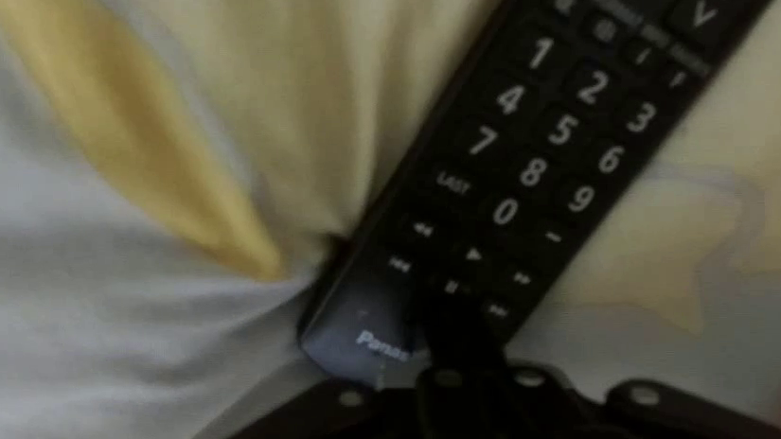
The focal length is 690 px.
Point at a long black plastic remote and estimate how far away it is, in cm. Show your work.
Location: (628, 12)
Opposite edges: (461, 67), (623, 191)
Span in pixels = √((623 − 461)² + (191 − 67)²) = 204 px
True span ≈ 4.2 cm
Distance from the camera = focal length × true span ÷ span in pixels = 690 × 4.2 ÷ 204 = 14.2 cm
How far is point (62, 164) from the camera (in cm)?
13.8
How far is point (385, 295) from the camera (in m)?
0.143
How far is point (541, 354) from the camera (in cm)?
15.0
